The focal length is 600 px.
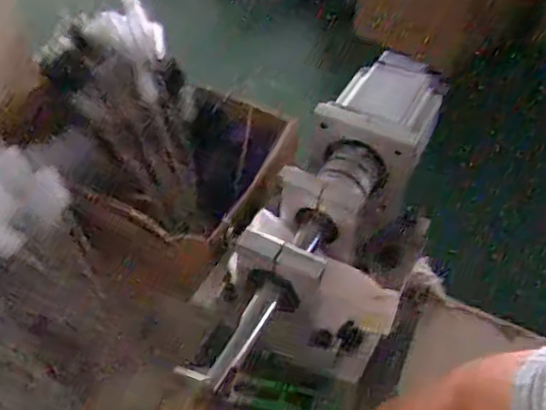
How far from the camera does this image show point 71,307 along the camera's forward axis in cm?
50.1

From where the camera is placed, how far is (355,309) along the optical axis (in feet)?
1.527

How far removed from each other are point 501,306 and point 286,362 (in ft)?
0.706

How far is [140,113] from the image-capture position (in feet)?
2.111

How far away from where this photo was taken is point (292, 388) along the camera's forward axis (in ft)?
1.523

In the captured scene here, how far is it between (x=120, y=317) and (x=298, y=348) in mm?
155

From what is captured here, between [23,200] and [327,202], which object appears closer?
[327,202]

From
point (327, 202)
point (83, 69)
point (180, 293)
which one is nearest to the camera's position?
point (327, 202)

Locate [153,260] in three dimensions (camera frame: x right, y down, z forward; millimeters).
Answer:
(-103, 48, 520)

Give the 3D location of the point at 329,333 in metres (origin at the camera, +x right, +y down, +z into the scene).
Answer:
(0.043, 0.098, 0.462)

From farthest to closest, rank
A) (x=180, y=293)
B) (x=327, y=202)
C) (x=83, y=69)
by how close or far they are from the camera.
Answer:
(x=83, y=69), (x=180, y=293), (x=327, y=202)

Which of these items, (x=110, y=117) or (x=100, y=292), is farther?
(x=110, y=117)

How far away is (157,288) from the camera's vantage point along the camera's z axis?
51.0 centimetres

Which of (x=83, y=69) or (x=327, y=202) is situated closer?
(x=327, y=202)

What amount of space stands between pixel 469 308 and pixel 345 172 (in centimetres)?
20.1

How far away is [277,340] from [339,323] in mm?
49

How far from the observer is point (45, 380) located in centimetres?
46.7

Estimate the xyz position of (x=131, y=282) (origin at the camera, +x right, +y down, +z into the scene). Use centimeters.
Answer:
(-12.1, 6.7, 51.5)

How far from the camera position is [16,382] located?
1.493 feet

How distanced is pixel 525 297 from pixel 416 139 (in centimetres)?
18.2

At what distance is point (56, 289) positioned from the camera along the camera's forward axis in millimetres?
500

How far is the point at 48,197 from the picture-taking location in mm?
531

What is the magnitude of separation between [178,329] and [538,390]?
0.905 ft
